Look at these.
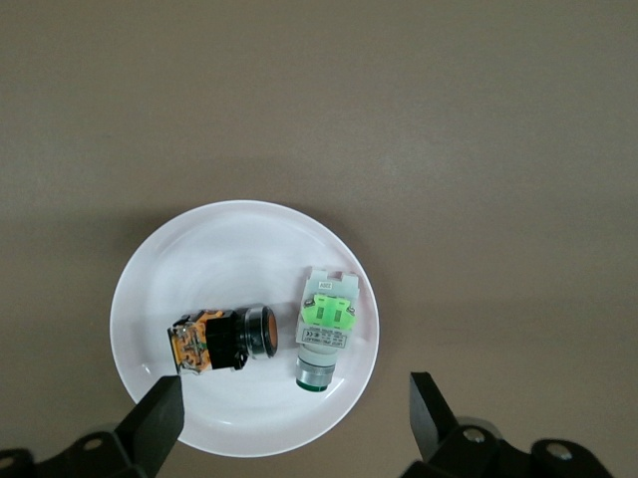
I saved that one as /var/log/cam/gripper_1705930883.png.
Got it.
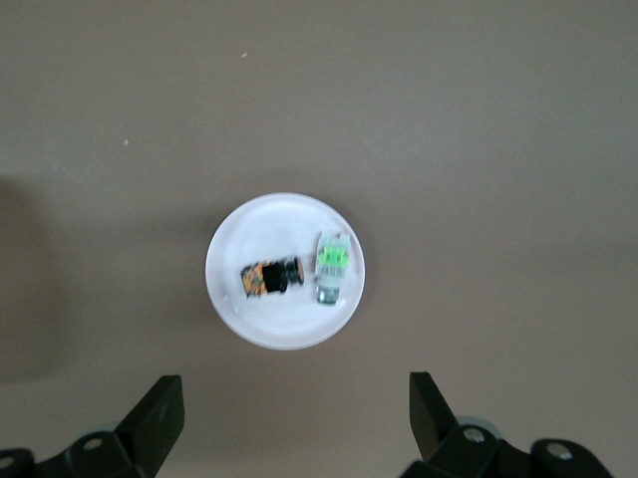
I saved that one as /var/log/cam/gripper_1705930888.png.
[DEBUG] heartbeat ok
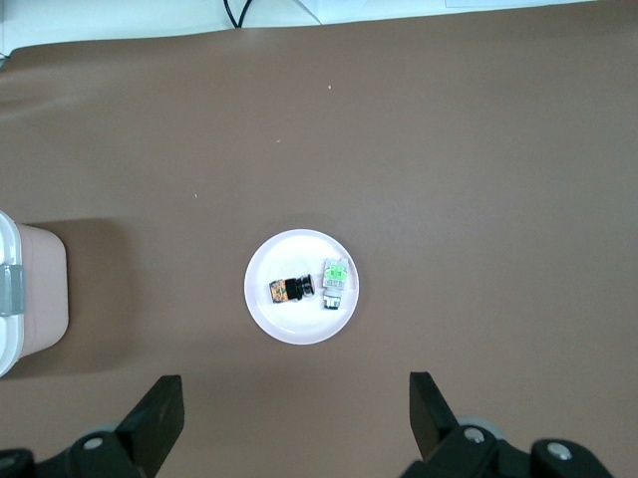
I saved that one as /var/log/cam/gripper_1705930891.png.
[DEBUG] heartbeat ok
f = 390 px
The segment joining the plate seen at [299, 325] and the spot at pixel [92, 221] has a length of 40 centimeters.
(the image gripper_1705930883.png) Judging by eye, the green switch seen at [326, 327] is 25 centimeters from the camera.
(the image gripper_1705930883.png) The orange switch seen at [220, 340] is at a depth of 25 centimeters.
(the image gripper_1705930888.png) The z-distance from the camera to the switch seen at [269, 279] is 43 centimeters.
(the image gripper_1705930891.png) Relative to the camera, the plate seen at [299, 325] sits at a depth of 63 centimeters.
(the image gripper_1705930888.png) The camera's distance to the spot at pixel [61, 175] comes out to 44 centimeters.
